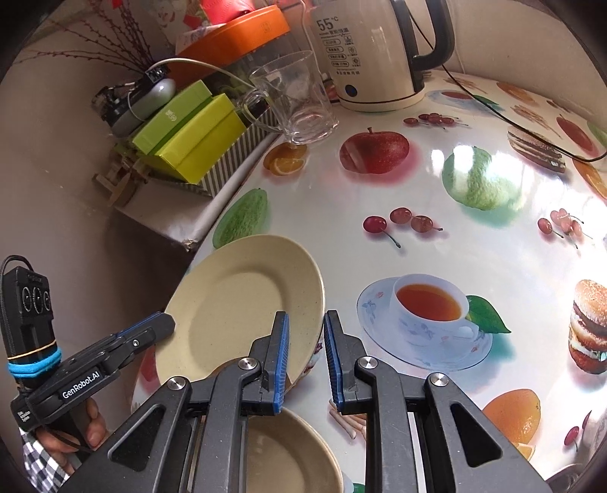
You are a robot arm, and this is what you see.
> How far back from the lens is the dish seen at [280, 454]? Answer in a sentence.
The dish seen at [280, 454] sits 13.1 centimeters from the camera.
> Camera-to-spot at pixel [150, 85] range? Answer in a sentence.
Along the camera's viewing axis, the spot at pixel [150, 85] is 24.0 centimeters out.
> Depth estimate for the table seen at [436, 189], please. Answer in a sentence.
The table seen at [436, 189] has a depth from the camera of 18.8 centimeters.
> How far from the camera would you say the spot at pixel [103, 260] is? Answer in a sentence.
The spot at pixel [103, 260] appears at a camera distance of 68.2 centimeters.
> Is the spot at pixel [249, 142] nearer the camera than the spot at pixel [302, 310], or is it the reverse? Answer in a sentence.
Checking the spot at pixel [249, 142] against the spot at pixel [302, 310], the one with less depth is the spot at pixel [302, 310].
